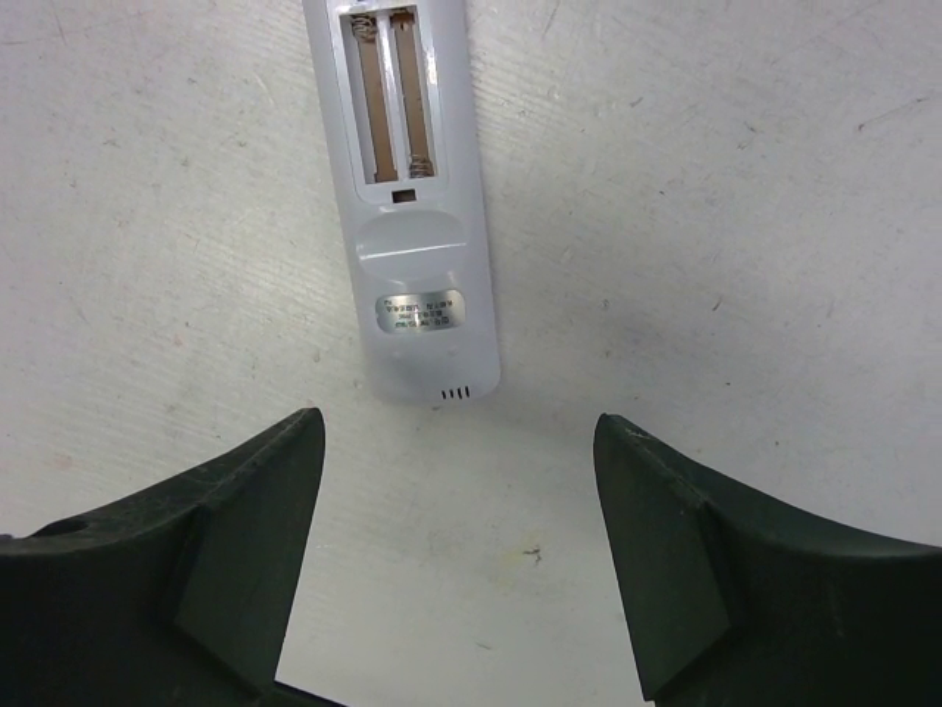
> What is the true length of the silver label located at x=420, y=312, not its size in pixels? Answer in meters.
about 0.027 meters
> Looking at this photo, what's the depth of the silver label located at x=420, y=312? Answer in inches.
about 7.0 inches
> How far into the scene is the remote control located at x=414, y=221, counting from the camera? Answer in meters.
about 0.172 meters
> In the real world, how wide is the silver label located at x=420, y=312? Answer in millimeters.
about 11 millimeters
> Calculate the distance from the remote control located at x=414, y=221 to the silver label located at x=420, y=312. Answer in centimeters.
about 2.7 centimeters
